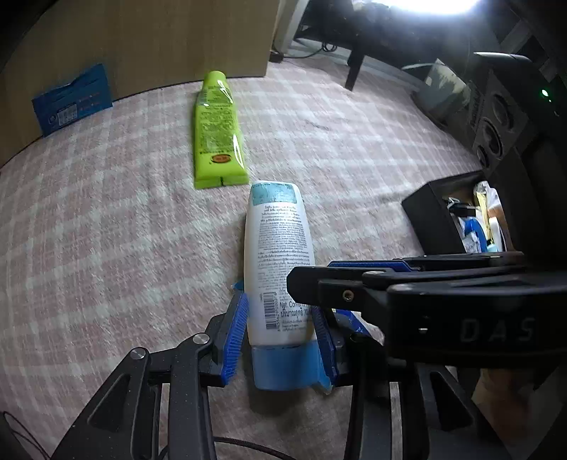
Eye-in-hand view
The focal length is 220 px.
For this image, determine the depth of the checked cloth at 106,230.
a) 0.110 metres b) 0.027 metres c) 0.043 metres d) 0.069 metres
a)
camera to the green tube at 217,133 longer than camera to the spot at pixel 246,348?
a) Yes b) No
a)
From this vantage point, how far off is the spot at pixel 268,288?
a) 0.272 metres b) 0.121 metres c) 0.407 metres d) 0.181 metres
b)
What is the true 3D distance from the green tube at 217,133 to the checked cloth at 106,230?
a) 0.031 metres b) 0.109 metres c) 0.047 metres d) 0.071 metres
b)
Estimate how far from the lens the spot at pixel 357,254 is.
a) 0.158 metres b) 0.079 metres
a)
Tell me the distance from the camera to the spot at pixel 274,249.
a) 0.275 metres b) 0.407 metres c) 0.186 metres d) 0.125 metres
d)
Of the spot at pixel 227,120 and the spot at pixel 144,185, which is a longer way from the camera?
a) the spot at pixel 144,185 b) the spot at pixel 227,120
b)
